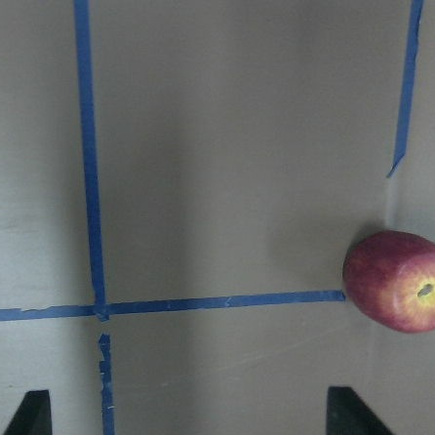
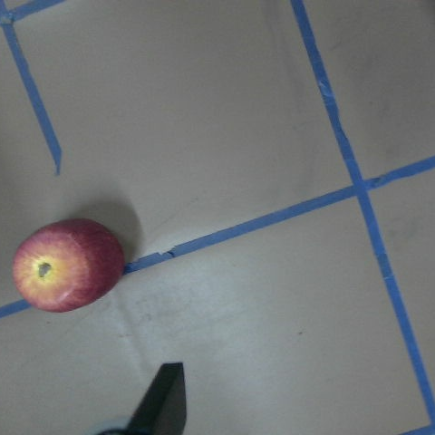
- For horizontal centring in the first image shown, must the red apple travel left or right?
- Left.
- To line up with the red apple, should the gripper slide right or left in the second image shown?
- Left.
